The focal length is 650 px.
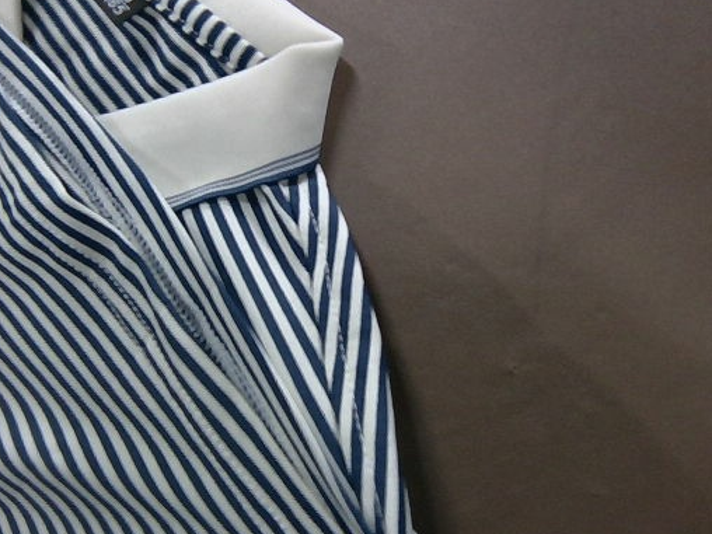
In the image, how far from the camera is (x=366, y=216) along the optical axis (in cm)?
20.9

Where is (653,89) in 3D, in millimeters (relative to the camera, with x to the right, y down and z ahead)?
(89, -53, 194)

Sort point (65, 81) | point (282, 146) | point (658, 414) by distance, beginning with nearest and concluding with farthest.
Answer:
point (658, 414)
point (282, 146)
point (65, 81)

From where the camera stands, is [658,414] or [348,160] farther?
[348,160]

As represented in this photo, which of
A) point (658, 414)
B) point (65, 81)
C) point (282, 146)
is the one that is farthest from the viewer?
point (65, 81)

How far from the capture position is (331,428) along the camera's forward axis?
190 mm

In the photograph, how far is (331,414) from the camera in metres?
0.19

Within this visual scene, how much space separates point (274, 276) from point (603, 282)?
0.10 m

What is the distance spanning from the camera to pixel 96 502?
0.683 ft

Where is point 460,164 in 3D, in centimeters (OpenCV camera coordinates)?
(3.3, -3.2, 20.4)

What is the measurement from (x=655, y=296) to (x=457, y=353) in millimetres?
59

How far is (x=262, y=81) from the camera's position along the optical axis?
207mm

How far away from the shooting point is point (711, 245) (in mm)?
187

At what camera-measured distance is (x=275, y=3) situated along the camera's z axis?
216 millimetres

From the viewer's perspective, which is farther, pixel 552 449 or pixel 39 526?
pixel 39 526

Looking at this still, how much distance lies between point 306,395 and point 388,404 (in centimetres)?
2.5

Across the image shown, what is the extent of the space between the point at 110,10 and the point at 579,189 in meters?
0.17

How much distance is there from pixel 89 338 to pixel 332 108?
0.11 meters

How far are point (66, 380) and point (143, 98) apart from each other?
0.10 meters

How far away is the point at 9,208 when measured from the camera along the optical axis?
0.712 feet

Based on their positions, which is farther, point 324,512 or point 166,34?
point 166,34

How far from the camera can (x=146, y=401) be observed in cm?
20.5

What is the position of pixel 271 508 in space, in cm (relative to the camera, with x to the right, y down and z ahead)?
(-2.5, 7.2, 19.5)
